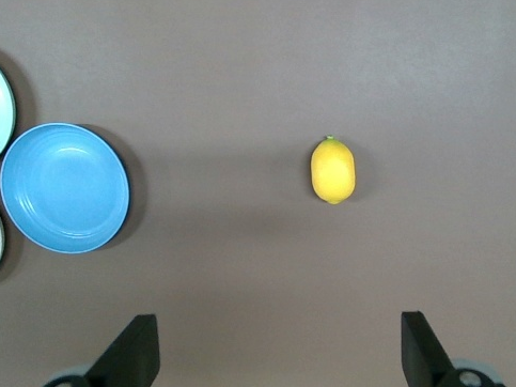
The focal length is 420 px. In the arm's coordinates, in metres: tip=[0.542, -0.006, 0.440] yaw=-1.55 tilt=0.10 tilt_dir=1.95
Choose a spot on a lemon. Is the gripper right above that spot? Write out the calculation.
Lemon: at (332, 166)
Going straight down, the gripper lands at: (323, 168)
Offset right in the image ~ 0.012 m
Offset up in the image ~ 0.004 m
Image right, in the arm's axes = (cos(yaw), sin(yaw)) = (cos(-1.55), sin(-1.55)) = (0.021, -1.000)
Image up, in the arm's axes = (-sin(yaw), cos(yaw)) = (1.000, 0.021)
Move = offset right * image right + offset up * image up = 0.012 * (0.021, -1.000) + 0.004 * (1.000, 0.021) = (0.004, -0.012) m
Target = tip + move = (0.542, -0.006) + (0.004, -0.012) = (0.546, -0.018) m
Distance to move = sqrt(0.004**2 + (-0.012)**2) = 0.013 m
Lined up (within 0.02 m)? 0.013 < 0.02, so yes
